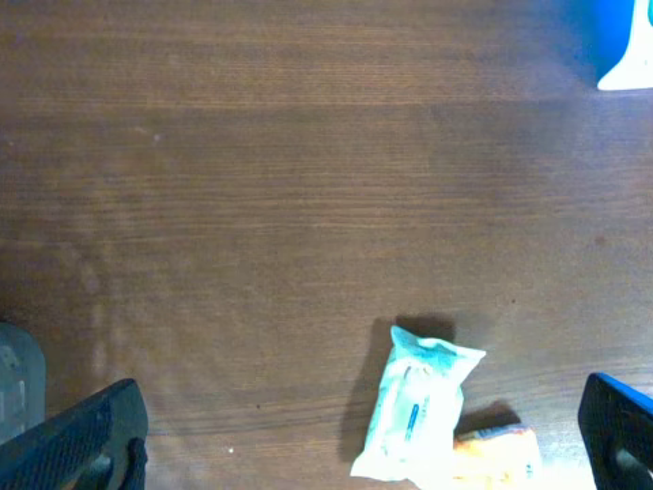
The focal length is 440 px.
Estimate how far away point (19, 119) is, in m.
0.349
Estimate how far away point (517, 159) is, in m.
0.383
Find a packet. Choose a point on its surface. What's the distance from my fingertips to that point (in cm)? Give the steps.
Where the fingertips would meet: at (361, 402), depth ≈ 9.5 cm
Packet: at (408, 444), depth ≈ 34.7 cm
Ahead = object depth - fingertip depth = 34.7 - 9.5 = 25.2 cm
Right of the fingertips ≈ 3.5 cm
Down from the fingertips ≈ 12.3 cm
Distance = sqrt(ahead^2 + right^2 + down^2) = sqrt(25.2^2 + 3.5^2 + 12.3^2) = 28.3 cm
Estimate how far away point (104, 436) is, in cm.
8.0
